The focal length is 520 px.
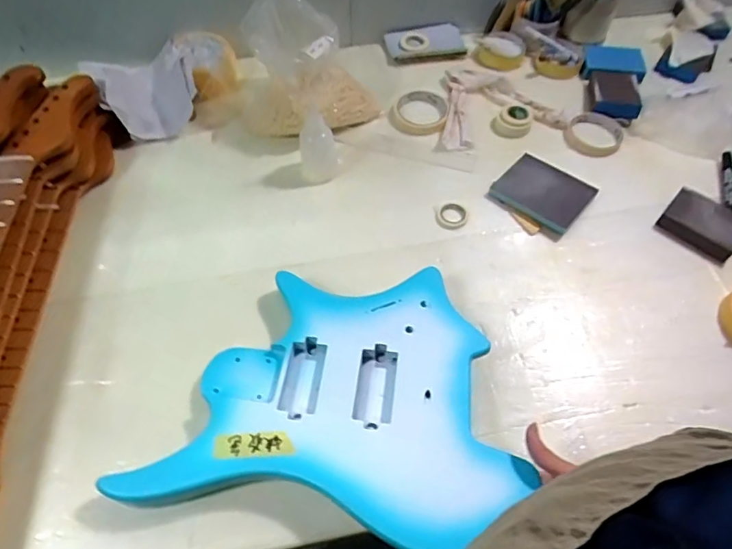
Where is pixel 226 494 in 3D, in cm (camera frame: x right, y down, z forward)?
(-14.5, 22.9, 53.7)

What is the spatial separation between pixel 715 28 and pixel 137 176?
3.154 ft

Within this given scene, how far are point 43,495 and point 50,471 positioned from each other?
0.024 metres

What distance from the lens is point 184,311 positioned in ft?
2.153

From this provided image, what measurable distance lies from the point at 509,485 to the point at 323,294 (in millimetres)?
285

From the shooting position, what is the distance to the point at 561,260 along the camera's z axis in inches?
26.74

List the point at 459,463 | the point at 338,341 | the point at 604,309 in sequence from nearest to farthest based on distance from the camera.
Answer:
1. the point at 459,463
2. the point at 338,341
3. the point at 604,309

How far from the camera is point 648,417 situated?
0.567m

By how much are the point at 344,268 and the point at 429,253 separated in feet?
0.384

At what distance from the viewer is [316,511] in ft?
1.715

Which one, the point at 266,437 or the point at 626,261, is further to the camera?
the point at 626,261

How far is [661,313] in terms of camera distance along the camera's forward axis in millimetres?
642

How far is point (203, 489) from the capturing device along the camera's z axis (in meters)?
0.507

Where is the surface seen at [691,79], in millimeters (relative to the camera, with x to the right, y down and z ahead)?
(512, -307, 812)

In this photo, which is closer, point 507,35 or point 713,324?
point 713,324

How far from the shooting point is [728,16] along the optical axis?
869mm

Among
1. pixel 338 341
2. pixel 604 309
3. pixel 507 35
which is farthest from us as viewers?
pixel 507 35

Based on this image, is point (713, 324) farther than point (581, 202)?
No

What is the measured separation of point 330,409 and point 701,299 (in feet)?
1.582

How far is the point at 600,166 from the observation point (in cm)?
73.2

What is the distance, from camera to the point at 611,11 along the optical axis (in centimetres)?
84.0

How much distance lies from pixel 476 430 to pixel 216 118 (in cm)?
61.9

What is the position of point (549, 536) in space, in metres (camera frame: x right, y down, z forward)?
(0.077, 0.110, 0.217)
